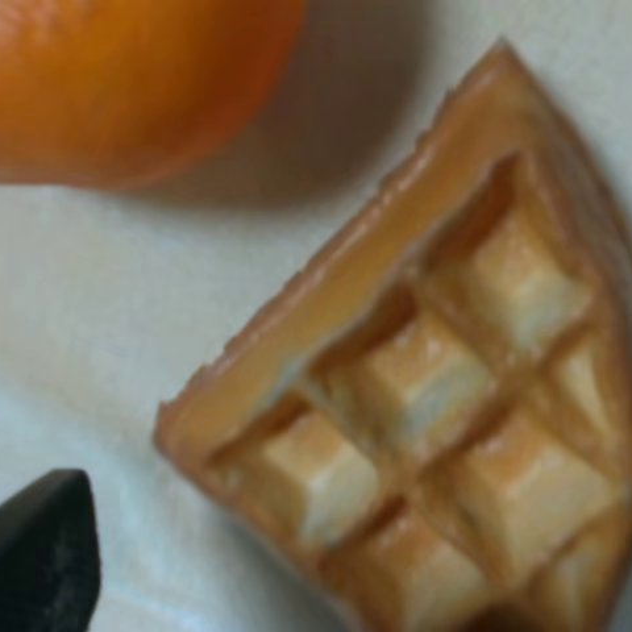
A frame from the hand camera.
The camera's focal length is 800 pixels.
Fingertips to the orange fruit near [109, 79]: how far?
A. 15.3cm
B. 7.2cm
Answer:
B
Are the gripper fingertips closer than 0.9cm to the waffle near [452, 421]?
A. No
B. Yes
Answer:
A
